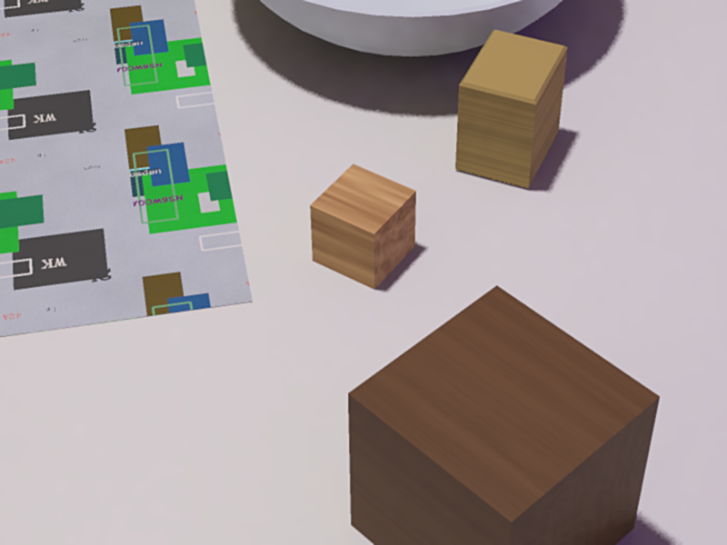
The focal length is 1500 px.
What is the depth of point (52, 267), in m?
0.510
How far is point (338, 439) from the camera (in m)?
0.456
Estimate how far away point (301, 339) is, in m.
0.486
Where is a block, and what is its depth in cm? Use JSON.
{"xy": [510, 108], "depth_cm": 51.5}
